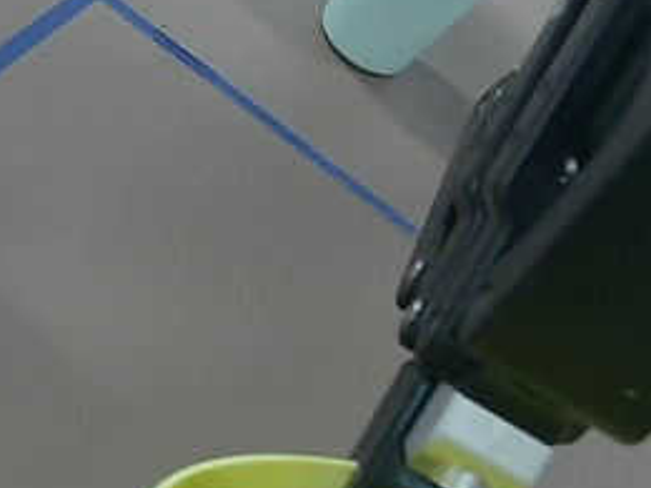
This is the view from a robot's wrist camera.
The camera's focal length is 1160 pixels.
Prompt: From where this photo was taken, how far away is the point at (574, 106)?
A: 256 millimetres
B: 178 millimetres
C: 367 millimetres
D: 124 millimetres
Response: B

Prompt: Looking at this photo, what's the depth of the point at (241, 181)?
A: 137 millimetres
B: 272 millimetres
C: 1080 millimetres
D: 542 millimetres
Response: D

Prompt: Looking at this photo, what's the depth of the point at (161, 471)?
A: 660 millimetres
B: 417 millimetres
Response: B

Prompt: So how far away from us is the point at (499, 196) in this picture?
A: 84 millimetres
B: 182 millimetres
C: 393 millimetres
Response: B

Prompt: Please identify which of the point at (644, 464) and the point at (479, 153) is nearest the camera.
A: the point at (644, 464)
B: the point at (479, 153)
Response: B

Prompt: Next, the distance between the point at (479, 153) and the point at (574, 106).
A: 29 millimetres
B: 58 millimetres
Response: A

Prompt: How far is the point at (527, 261) from where the picture was taken?
A: 691 millimetres
B: 334 millimetres
C: 162 millimetres
D: 78 millimetres
Response: C

Prompt: What is the direct line distance between the point at (527, 261) and the point at (499, 196)?
A: 12 millimetres
B: 7 millimetres
C: 22 millimetres
Response: C

